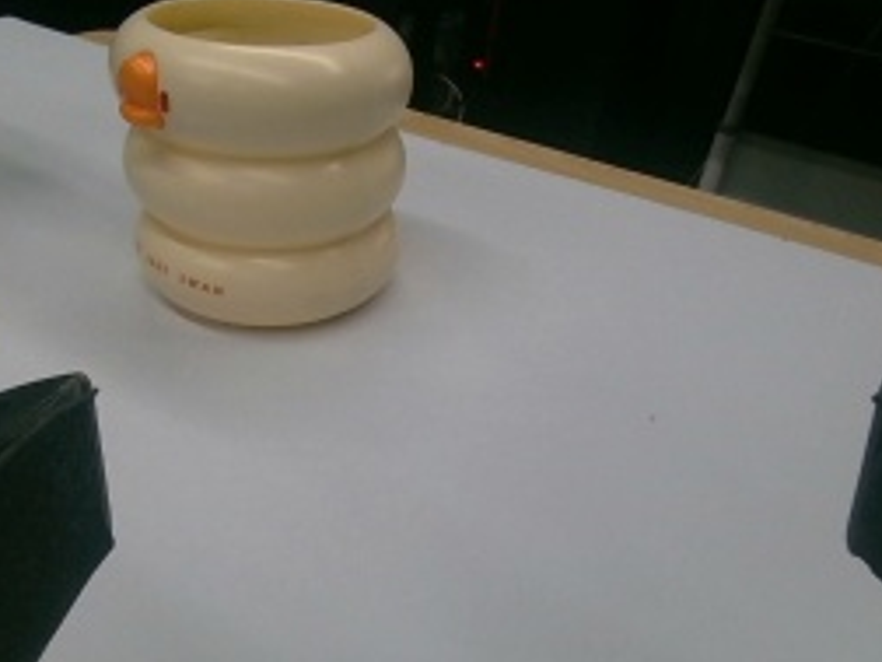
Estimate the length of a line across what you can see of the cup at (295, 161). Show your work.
Actual span ≈ 9.5 cm
Endpoints: (124, 161), (404, 161)
Apparent span = 404 − 124 = 280 px
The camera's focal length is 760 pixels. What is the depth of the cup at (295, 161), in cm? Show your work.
Depth = focal length × actual span ÷ apparent span = 760 × 9.5 ÷ 280 = 25.8 cm
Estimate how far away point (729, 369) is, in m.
0.287
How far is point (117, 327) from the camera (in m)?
0.278
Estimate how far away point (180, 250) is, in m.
0.263
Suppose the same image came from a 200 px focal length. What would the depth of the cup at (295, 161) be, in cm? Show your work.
Depth = focal length × actual span ÷ apparent span = 200 × 9.5 ÷ 280 = 6.8 cm
